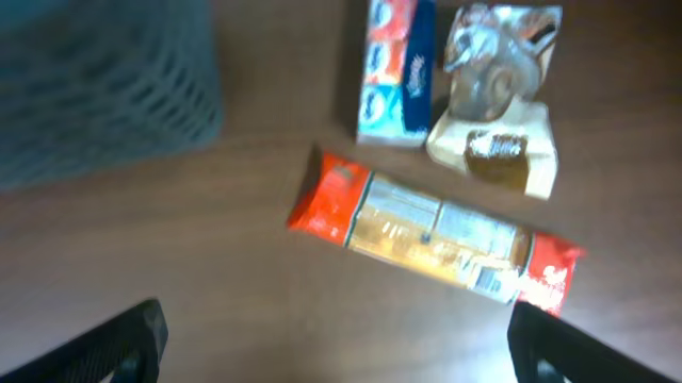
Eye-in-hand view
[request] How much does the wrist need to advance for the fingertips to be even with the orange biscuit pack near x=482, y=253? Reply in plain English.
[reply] 223 millimetres more.
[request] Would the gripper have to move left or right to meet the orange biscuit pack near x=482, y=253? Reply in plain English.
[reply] Right, no doubt.
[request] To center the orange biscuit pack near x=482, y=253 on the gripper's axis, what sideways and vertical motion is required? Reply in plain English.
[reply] Shift 146 millimetres right and 134 millimetres down.
